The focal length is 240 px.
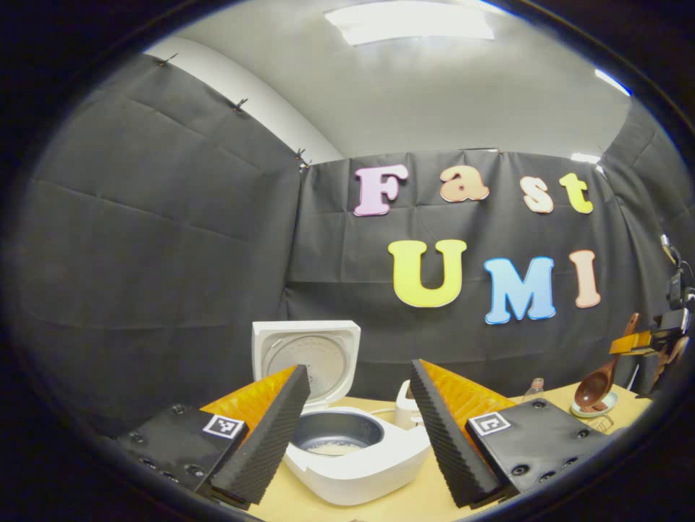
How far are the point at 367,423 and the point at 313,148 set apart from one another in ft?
10.441

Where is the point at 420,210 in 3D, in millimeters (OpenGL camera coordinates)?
(362, 285, -1082)

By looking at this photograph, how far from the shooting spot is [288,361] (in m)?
0.442

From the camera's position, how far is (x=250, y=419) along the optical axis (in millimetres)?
75

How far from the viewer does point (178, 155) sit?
601 millimetres

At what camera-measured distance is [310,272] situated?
1.150 m

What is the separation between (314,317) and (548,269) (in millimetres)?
1160

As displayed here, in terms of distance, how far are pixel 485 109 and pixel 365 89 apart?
1432 mm

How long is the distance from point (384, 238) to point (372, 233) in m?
0.071

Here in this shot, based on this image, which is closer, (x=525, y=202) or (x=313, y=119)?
(x=525, y=202)

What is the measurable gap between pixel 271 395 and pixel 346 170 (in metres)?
1.418

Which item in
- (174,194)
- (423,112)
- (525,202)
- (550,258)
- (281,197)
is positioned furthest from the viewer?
(423,112)

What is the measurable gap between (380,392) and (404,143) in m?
3.168

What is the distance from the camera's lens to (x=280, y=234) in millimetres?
1196

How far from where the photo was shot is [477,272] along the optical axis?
90.0 cm

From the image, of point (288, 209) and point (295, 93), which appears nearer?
point (288, 209)

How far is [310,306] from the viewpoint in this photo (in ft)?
3.546

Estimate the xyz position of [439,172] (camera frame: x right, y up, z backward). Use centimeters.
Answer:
(50.6, 56.2, -112.7)

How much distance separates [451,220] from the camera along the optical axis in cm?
101.6

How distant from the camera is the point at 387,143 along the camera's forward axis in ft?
9.296

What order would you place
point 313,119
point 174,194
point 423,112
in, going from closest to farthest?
point 174,194, point 423,112, point 313,119

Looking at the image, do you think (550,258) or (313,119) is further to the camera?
(313,119)

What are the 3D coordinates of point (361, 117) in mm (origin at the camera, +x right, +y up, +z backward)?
(158, 2125, -2491)
